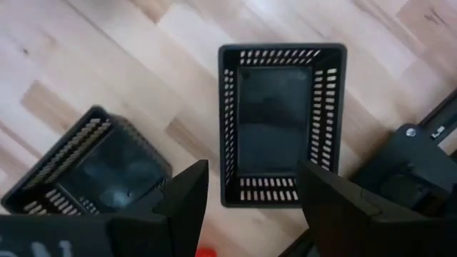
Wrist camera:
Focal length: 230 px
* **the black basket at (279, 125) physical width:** 11.8 cm
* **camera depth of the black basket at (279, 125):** 27.6 cm
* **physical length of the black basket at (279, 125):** 16.5 cm
